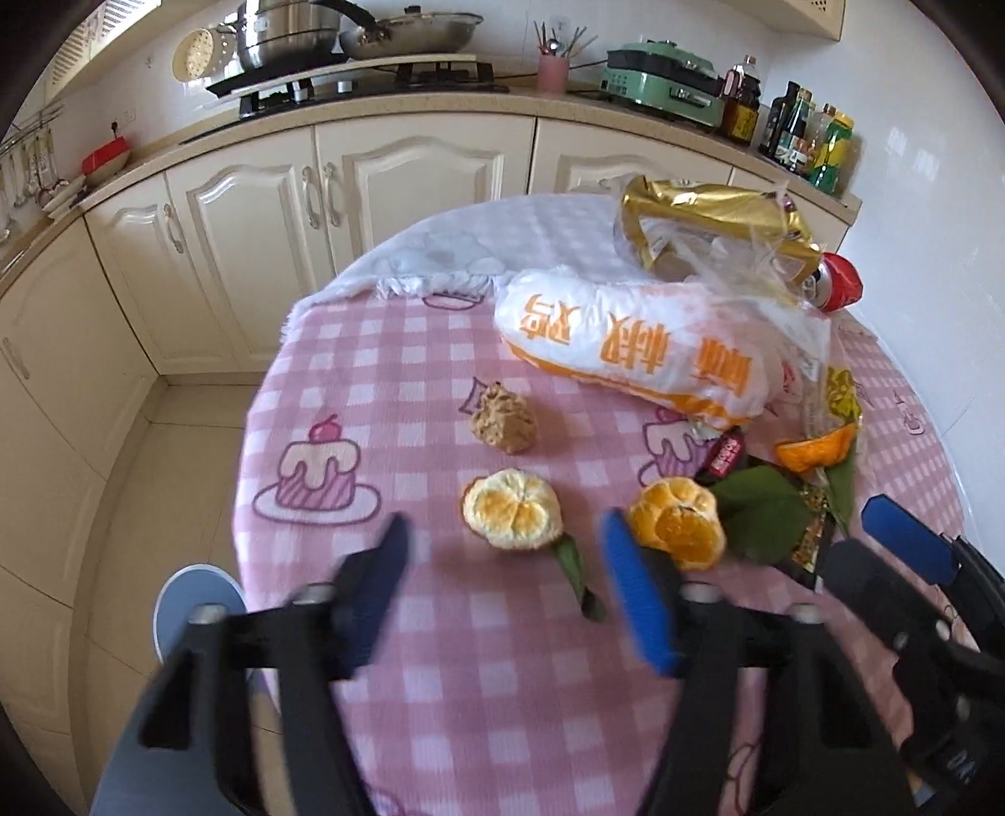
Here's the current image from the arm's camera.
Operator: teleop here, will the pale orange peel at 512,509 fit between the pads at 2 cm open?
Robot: nope
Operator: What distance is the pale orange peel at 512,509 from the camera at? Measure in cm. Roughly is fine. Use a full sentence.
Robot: The pale orange peel at 512,509 lies at roughly 13 cm from the camera.
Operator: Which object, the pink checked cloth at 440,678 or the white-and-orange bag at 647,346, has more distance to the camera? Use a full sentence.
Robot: Out of the pink checked cloth at 440,678 and the white-and-orange bag at 647,346, the one further from the camera is the white-and-orange bag.
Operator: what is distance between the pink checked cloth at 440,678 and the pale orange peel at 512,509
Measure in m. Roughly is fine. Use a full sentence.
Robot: A string stretched from the pink checked cloth at 440,678 to the pale orange peel at 512,509 would measure 0.06 m.
